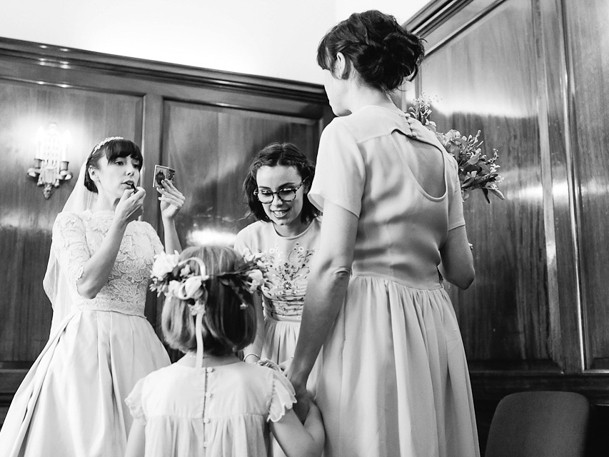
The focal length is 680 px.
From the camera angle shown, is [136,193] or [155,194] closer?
[136,193]

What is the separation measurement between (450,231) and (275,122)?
10.2ft

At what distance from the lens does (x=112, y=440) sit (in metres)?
2.58

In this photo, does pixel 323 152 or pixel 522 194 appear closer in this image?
pixel 323 152

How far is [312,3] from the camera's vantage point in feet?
16.9

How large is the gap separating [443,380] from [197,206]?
306cm

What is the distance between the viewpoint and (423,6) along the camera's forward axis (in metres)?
4.13

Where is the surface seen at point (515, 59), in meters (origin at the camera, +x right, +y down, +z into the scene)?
(1.03, -0.83, 3.34)

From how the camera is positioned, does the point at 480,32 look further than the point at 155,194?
No

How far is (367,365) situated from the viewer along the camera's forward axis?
1.65 metres

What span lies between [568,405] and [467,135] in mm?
1643

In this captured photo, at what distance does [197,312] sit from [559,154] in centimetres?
198

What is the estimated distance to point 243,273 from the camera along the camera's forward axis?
1710 millimetres

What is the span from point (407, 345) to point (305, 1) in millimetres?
4008

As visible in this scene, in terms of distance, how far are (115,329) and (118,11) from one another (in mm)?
2590

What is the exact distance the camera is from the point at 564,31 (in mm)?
3016

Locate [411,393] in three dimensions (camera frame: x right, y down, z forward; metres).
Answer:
(0.26, 0.40, 1.65)

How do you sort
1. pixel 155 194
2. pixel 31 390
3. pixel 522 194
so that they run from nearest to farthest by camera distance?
pixel 31 390, pixel 522 194, pixel 155 194

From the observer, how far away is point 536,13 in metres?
3.20

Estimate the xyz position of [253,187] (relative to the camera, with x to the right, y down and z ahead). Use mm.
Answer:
(-217, -173, 2854)

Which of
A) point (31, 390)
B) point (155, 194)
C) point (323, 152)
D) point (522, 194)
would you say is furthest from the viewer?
point (155, 194)

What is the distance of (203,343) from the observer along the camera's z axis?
168 cm

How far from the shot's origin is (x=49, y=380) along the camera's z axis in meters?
2.69
